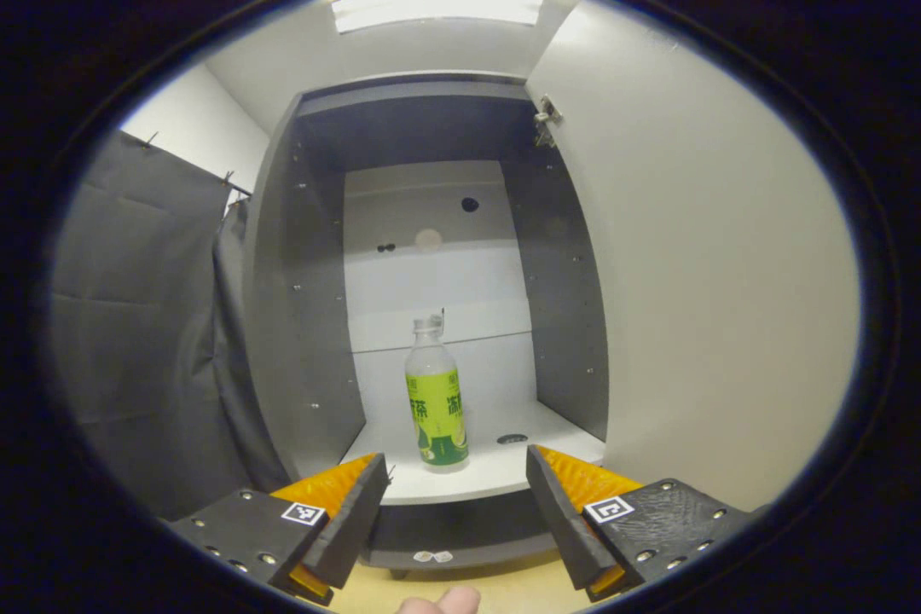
How far does the camera sit from the open cabinet near (314, 281)? Report lengths in mm. Write 'can't see it' for anything that's not in the picture. Answer: 369
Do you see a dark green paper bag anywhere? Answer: No
Give the pixel coordinates of a green-labelled bottle. Write 'can't see it' for anything that's not in the picture. Answer: (436, 396)
